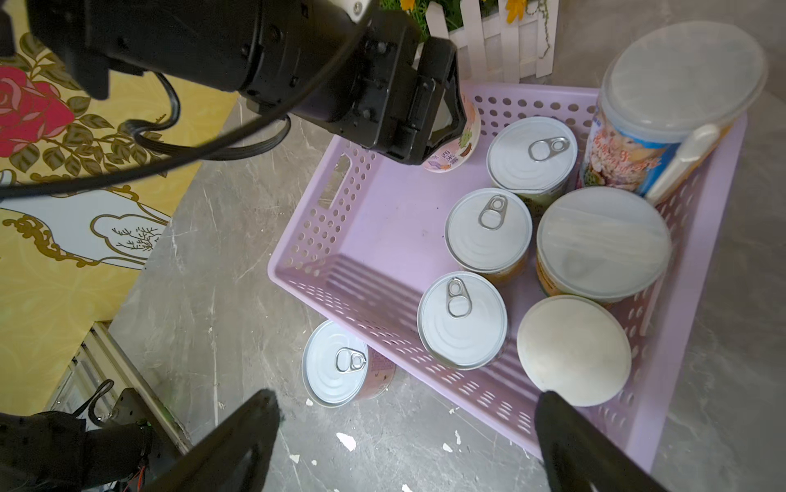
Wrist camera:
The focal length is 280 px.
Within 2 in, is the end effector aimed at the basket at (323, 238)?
No
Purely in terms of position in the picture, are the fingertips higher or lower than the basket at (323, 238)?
Lower
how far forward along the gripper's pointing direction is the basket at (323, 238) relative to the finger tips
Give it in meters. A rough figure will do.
~0.26 m
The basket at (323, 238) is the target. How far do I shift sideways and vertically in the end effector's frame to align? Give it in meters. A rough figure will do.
0.10 m left, 0.06 m down
